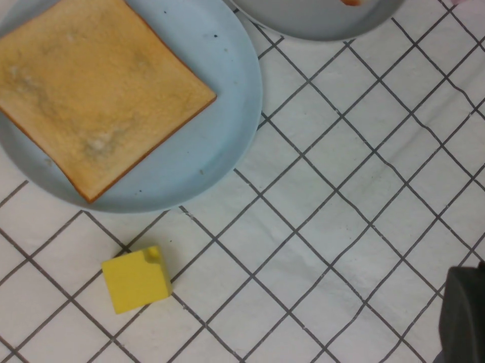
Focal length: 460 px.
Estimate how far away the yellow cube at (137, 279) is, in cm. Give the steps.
Physical span ≈ 3.5 cm
Edge pixels: (129, 253), (145, 304)
Span in the image = √((145 − 129)² + (304 − 253)²) = 53 px
Distance from the camera = focal length × physical span ÷ span in the image = 460 × 3.5 ÷ 53 = 30.4 cm
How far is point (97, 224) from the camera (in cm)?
32.6
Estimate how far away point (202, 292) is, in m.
0.337
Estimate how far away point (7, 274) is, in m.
0.310
